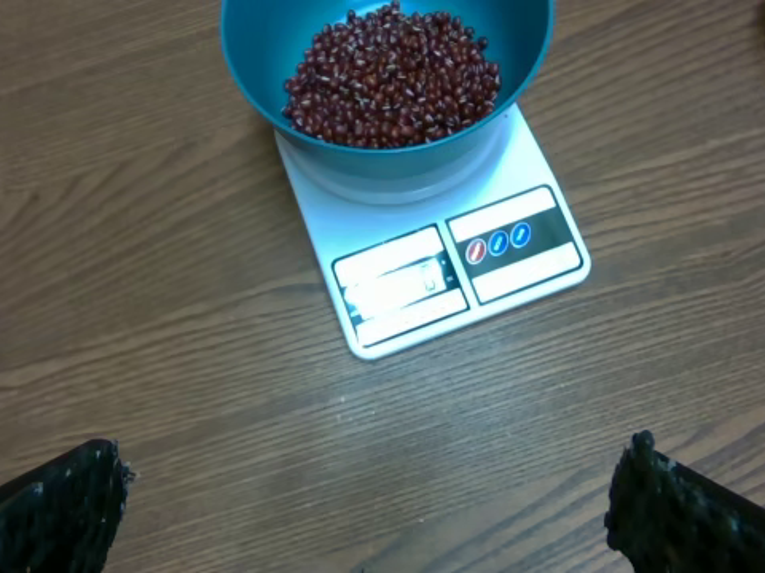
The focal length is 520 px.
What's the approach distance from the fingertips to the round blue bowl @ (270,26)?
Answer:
Something like 26.1 cm.
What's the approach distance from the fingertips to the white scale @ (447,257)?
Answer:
Something like 21.4 cm.
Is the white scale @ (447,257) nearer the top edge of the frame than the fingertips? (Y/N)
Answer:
Y.
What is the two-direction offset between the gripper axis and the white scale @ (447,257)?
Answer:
The gripper should go 4.2 cm to the right and 4.7 cm down.
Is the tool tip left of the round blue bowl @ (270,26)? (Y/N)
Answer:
N
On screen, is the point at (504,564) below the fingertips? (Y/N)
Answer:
Y.
